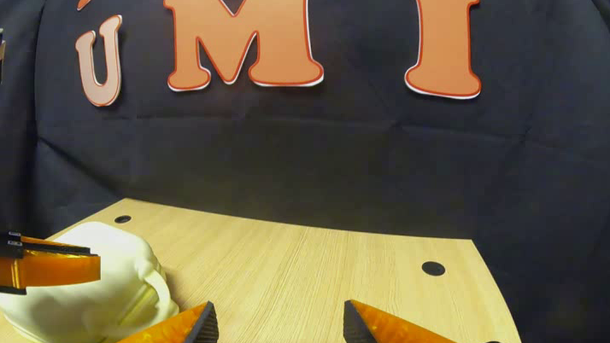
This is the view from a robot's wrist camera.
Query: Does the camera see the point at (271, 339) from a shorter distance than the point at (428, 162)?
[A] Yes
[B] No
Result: [A]
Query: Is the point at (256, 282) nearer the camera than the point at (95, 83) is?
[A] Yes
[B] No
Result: [A]
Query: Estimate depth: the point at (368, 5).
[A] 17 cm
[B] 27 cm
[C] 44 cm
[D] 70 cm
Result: [C]
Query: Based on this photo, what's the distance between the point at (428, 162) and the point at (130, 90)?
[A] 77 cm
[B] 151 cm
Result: [A]
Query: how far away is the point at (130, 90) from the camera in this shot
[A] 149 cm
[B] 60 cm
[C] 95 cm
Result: [B]
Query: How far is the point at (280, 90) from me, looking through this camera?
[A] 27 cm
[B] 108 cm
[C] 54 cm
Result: [C]
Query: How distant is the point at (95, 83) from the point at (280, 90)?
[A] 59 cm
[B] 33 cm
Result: [A]
